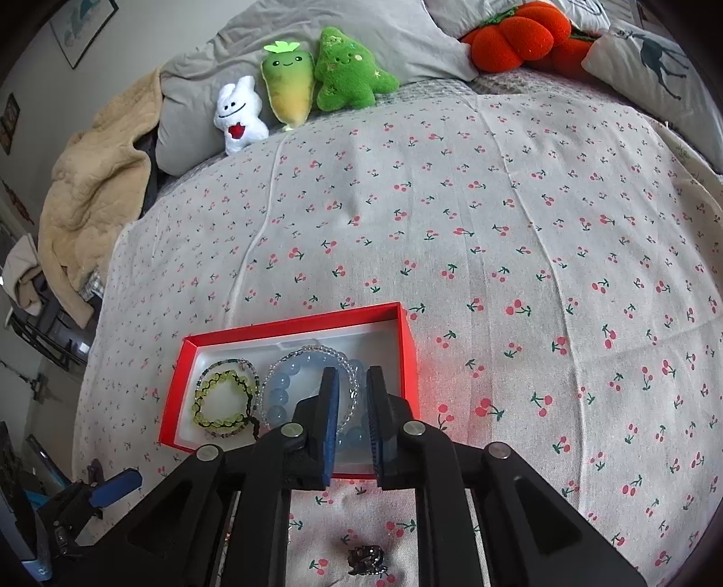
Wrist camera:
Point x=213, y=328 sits 26.4 cm from the camera.
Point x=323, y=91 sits 43.5 cm from the camera.
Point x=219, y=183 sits 39.9 cm from the camera.
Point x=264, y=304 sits 26.1 cm from the camera.
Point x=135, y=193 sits 62.4 cm from the camera.
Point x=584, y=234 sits 17.8 cm from the camera.
